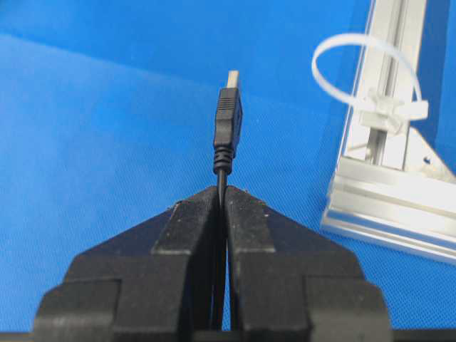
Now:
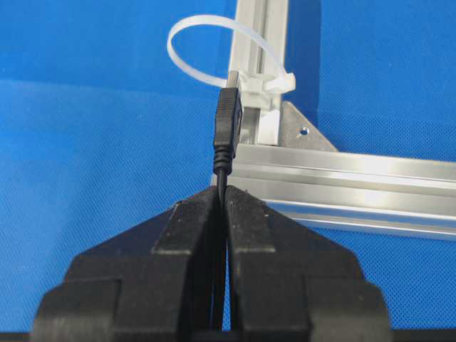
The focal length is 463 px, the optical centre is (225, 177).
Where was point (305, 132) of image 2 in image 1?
[428, 160]
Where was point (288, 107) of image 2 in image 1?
[413, 134]
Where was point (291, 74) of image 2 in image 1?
[425, 102]
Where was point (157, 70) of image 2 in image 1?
[278, 78]
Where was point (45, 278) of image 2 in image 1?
hidden
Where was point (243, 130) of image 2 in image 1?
[365, 149]
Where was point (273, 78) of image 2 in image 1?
[403, 103]
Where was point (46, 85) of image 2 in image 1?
[170, 77]
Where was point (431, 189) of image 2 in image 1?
out of view
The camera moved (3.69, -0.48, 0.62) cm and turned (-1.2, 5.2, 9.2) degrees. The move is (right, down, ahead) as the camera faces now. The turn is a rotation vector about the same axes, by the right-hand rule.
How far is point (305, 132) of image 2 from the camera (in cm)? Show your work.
In image 1: (428, 160)
Lens distortion: small
Corrected for the turn = (428, 160) rotated by (1.2, -5.2, -9.2) degrees = (374, 123)
Shift in x = 374 − 305 = 69 px
Pixels from centre = 374 − 225 = 149 px
Depth = (focal length × move right − pixels from centre × move ahead) / shift = (463 × 3.69 − 149 × 0.62) / 69 = (1708.47 − 92.38) / 69 = 1616.09 / 69 = 23.4 cm
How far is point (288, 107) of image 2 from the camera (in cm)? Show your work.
In image 1: (413, 134)
Lens distortion: small
Corrected for the turn = (413, 134) rotated by (1.2, -5.2, -9.2) degrees = (357, 100)
Shift in x = 357 − 288 = 69 px
Pixels from centre = 357 − 225 = 132 px
Depth = (focal length × move right − pixels from centre × move ahead) / shift = (463 × 3.69 − 132 × 0.62) / 69 = (1708.47 − 81.84) / 69 = 1626.63 / 69 = 23.6 cm
